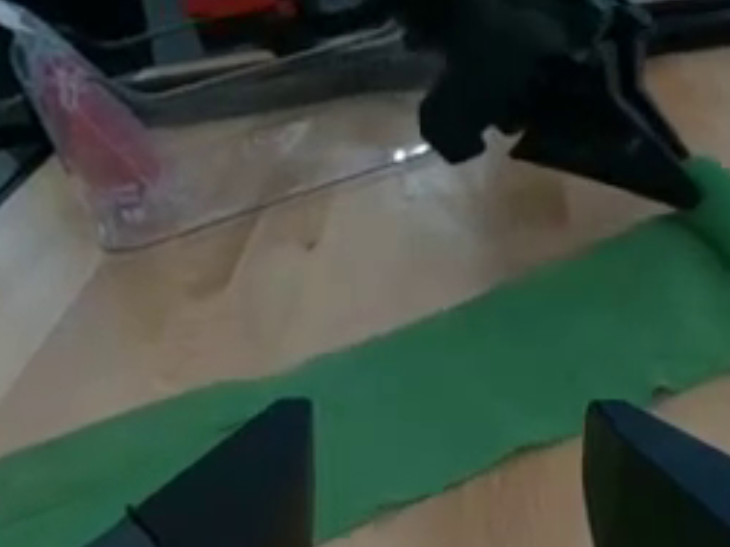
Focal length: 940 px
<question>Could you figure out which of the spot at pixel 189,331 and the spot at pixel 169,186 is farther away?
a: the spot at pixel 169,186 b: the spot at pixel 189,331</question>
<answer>a</answer>
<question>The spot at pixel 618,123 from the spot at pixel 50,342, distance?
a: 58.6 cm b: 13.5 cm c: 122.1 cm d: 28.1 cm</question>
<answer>d</answer>
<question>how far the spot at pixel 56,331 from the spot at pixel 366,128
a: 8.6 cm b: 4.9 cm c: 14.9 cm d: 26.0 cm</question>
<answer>d</answer>
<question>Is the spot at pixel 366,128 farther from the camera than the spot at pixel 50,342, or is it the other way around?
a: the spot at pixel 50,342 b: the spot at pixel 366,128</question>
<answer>b</answer>
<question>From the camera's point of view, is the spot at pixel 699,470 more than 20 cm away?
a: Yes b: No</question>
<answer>b</answer>
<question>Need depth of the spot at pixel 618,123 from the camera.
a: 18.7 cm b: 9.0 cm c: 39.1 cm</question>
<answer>c</answer>
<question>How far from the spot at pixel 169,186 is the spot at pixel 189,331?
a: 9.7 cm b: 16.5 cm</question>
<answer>b</answer>
